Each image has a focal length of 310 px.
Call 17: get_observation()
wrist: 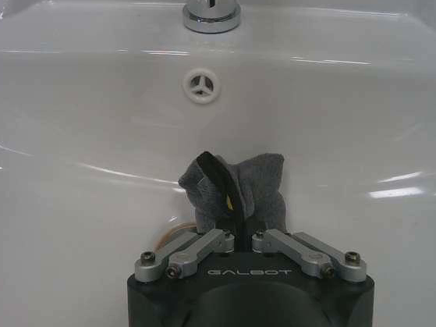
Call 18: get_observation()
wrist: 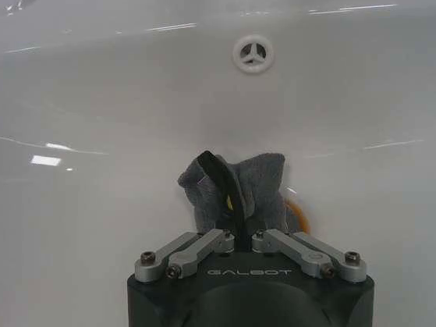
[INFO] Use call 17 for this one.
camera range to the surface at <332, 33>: 251 millimetres
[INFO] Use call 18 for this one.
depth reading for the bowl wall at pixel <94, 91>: 245 millimetres
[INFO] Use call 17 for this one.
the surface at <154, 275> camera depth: 115 millimetres
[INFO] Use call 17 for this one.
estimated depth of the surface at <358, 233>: 247 millimetres
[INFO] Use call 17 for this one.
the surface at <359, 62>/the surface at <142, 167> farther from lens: the surface at <142, 167>
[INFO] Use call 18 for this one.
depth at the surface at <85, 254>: 254 millimetres
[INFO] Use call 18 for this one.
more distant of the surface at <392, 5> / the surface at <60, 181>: the surface at <60, 181>
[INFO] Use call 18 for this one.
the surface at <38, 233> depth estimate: 265 millimetres
